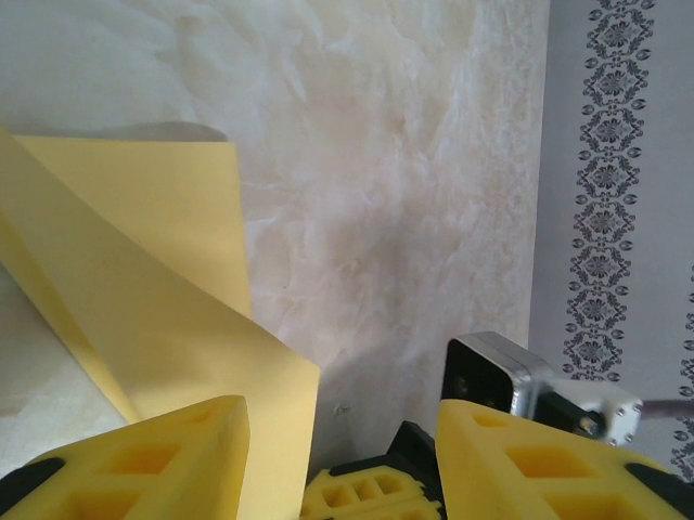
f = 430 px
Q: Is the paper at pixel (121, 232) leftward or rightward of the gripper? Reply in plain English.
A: To reach the paper at pixel (121, 232), the hand has to go left.
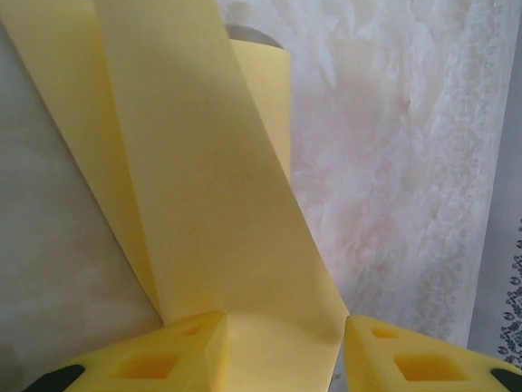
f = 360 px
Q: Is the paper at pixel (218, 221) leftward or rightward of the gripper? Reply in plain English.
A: To reach the paper at pixel (218, 221), the hand has to go left.
